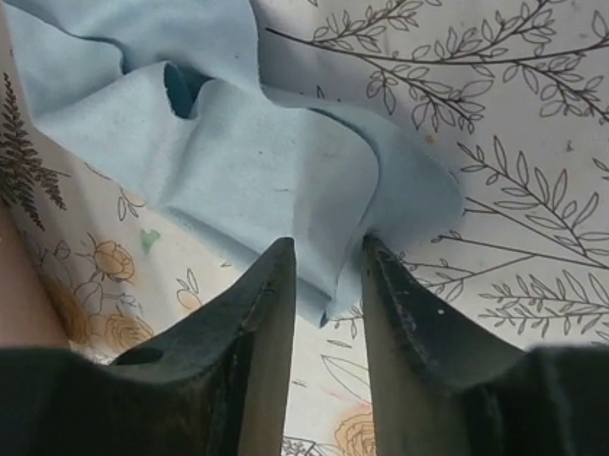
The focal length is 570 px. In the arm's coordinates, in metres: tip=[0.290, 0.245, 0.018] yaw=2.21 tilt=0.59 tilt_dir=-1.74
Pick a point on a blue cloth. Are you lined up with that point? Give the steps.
Blue cloth: pixel (134, 35)
Where the gripper would land: (334, 243)
Gap right in the picture ≈ -0.055 m
Gap up in the picture ≈ 0.052 m
Picture right, in the arm's axes = (cos(yaw), sin(yaw)) = (cos(2.21), sin(2.21)) = (-0.597, 0.803)
Picture up, in the arm's axes = (-sin(yaw), cos(yaw)) = (-0.803, -0.597)
Move = gap right × picture right + gap up × picture up = -0.055 × (-0.597, 0.803) + 0.052 × (-0.803, -0.597) = (-0.009, -0.075) m
Target = tip + move = (0.290, 0.245) + (-0.009, -0.075) = (0.281, 0.170) m
Length of the move = √((-0.009)² + (-0.075)²) = 0.076 m
Lined up (within 0.02 m)? 0.076 ≥ 0.02, so no
